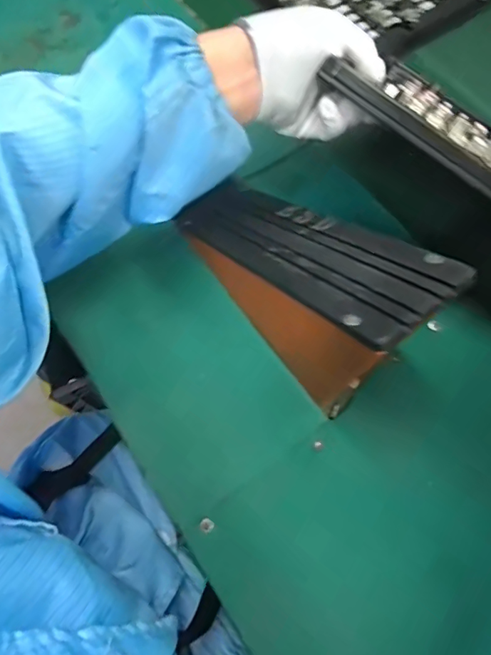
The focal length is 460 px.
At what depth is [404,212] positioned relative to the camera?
0.54 m

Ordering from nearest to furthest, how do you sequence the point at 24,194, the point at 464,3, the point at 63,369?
the point at 24,194, the point at 464,3, the point at 63,369

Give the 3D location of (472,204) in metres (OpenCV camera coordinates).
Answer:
(0.242, -0.133, 0.490)

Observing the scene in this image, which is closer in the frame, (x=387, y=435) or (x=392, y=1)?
(x=387, y=435)

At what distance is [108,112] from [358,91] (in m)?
0.17

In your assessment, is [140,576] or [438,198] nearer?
[140,576]

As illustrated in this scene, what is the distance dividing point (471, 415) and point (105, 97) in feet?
1.40

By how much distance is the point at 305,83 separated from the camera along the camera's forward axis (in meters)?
0.31

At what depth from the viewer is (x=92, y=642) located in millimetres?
232

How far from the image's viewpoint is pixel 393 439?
0.50 meters

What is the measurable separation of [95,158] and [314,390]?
0.27 meters

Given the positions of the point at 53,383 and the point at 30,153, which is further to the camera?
the point at 53,383

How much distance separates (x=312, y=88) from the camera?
31.4 cm

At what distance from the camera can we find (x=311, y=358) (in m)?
0.42

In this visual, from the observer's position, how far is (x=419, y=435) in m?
0.48

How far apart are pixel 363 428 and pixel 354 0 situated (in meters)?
0.56

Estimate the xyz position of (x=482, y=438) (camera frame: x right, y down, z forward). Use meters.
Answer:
(0.221, 0.102, 0.449)

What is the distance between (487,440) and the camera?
17.52 inches

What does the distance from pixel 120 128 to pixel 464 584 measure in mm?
438

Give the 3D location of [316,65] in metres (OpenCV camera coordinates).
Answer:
(0.048, -0.178, 0.298)

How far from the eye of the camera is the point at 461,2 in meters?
0.59

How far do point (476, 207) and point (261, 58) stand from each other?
1.040ft

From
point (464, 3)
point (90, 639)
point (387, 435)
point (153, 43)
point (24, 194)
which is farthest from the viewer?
point (464, 3)
